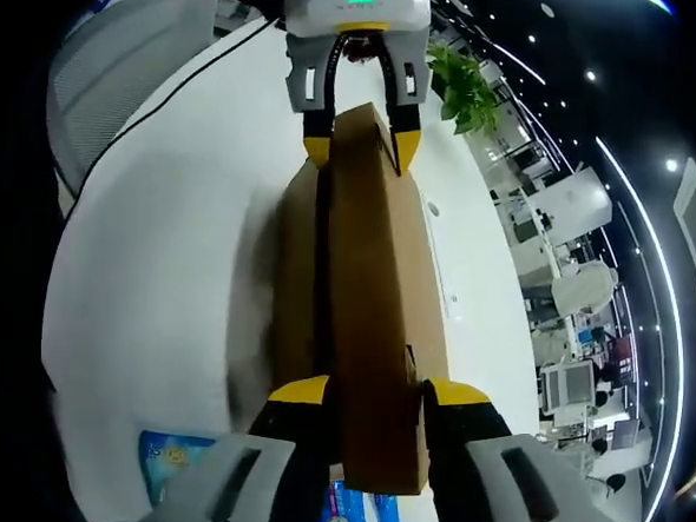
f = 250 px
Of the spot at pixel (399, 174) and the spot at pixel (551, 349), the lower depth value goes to the spot at pixel (399, 174).
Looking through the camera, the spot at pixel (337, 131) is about 0.20 m away.
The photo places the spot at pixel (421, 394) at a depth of 0.10 m.
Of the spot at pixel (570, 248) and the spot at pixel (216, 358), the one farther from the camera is the spot at pixel (570, 248).
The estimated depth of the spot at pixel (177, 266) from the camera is 0.19 m.
